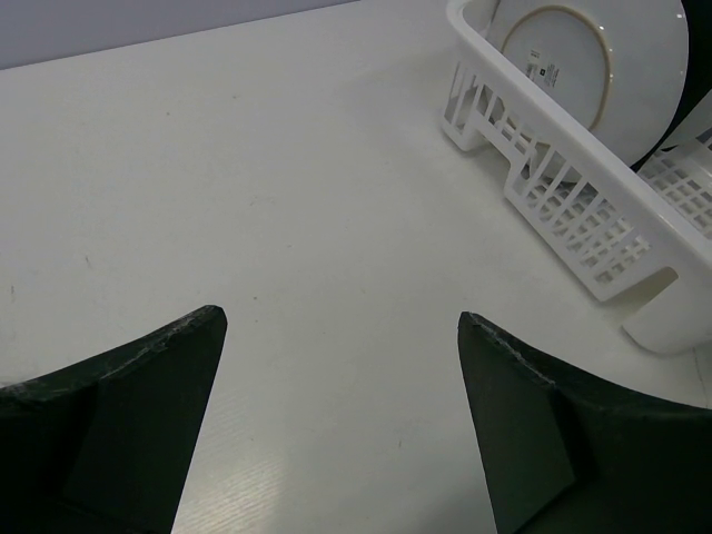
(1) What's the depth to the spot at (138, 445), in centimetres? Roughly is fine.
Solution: 9 centimetres
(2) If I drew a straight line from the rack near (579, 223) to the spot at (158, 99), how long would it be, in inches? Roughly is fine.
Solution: 19 inches
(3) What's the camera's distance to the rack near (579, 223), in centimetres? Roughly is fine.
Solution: 40 centimetres
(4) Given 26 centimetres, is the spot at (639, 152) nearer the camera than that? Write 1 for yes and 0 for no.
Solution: 0
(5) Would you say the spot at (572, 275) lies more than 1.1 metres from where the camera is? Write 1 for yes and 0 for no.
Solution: 0
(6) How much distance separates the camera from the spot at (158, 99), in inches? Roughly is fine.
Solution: 20 inches
